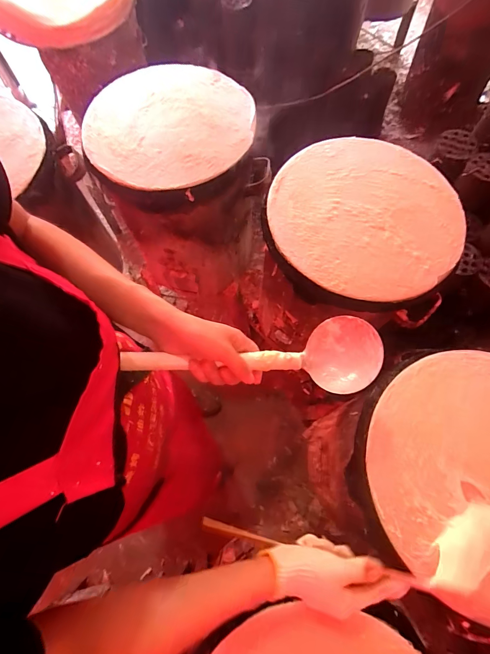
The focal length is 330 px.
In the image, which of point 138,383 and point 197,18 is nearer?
point 138,383

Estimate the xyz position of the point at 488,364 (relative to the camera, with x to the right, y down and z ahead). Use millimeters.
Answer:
(411, 62, 555)

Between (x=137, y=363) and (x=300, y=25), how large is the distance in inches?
51.34

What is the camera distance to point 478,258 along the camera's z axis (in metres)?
0.836

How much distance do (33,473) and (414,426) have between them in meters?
0.508

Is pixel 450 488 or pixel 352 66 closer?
pixel 450 488

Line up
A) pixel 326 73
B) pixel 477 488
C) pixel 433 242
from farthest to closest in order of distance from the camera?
1. pixel 326 73
2. pixel 433 242
3. pixel 477 488

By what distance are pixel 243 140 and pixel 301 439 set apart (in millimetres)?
1003

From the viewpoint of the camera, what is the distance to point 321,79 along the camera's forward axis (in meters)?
1.213

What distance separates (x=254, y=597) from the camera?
366 mm

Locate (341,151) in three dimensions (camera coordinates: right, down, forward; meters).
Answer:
(0.202, -0.368, 0.690)

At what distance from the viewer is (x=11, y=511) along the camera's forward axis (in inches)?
7.72

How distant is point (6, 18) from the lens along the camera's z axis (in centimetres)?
77.5

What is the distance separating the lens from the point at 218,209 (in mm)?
768

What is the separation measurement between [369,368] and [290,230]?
1.090 ft

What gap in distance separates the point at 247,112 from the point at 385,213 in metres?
0.383

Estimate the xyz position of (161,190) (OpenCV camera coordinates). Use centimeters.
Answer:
(-16.8, -27.6, 66.4)

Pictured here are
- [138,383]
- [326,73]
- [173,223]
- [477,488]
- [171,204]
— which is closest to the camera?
[138,383]

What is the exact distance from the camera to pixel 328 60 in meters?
1.169

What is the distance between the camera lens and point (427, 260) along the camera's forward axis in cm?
60.6

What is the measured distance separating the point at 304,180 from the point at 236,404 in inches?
36.02

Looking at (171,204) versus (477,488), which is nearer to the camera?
(477,488)

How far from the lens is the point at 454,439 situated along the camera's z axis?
1.678 ft
